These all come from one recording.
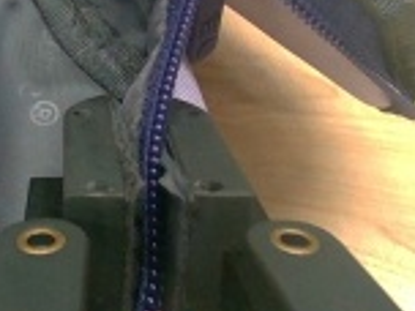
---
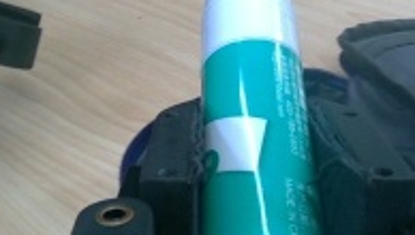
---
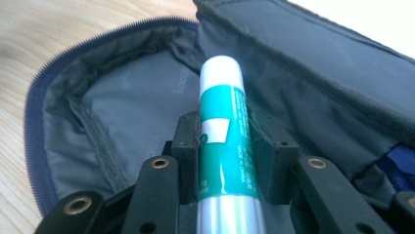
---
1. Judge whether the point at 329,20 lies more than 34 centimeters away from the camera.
No
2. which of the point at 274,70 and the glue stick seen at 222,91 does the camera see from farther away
That would be the point at 274,70.
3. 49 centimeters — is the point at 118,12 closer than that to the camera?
Yes
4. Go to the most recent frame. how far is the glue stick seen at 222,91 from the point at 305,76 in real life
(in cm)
roughly 5.1 centimeters
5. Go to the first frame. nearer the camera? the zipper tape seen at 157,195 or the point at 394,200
The nearer one is the zipper tape seen at 157,195.
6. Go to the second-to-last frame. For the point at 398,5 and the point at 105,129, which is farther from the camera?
That would be the point at 398,5.
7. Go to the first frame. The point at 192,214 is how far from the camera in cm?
7.8 centimeters from the camera.
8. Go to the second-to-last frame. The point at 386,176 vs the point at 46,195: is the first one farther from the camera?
No
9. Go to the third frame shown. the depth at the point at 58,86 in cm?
Close to 14.9 centimeters.
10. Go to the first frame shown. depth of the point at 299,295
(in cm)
That's 6.6 centimeters.
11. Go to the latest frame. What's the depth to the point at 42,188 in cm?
Estimated at 10.0 centimeters.
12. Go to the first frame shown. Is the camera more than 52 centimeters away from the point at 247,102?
No
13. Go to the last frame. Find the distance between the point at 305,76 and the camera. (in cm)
I'd say 12.1 centimeters.
